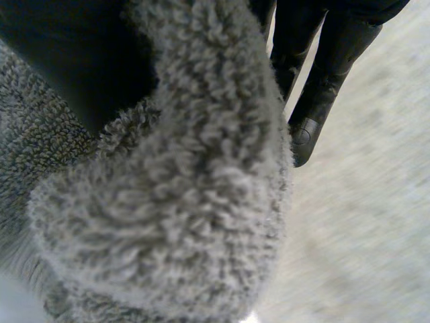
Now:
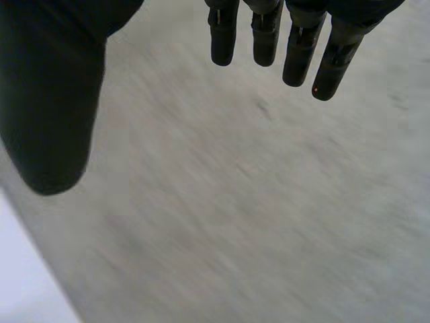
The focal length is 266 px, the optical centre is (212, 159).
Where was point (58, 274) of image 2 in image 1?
[260, 312]
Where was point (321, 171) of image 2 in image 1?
out of view
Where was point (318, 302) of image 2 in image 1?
out of view
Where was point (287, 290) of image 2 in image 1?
out of view
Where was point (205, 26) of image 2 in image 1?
[406, 14]
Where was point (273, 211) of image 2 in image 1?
out of view
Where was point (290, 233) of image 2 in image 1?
out of view
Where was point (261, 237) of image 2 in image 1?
out of view
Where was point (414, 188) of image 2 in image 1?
out of view
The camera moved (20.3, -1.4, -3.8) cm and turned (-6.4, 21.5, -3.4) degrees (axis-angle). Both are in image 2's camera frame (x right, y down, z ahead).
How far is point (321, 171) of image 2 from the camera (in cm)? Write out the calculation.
In image 1: out of view, so can't triangulate
Depth by eye ≈ 58.9 cm
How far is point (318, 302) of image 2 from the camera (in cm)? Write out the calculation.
In image 1: out of view, so can't triangulate
Depth by eye ≈ 55.0 cm
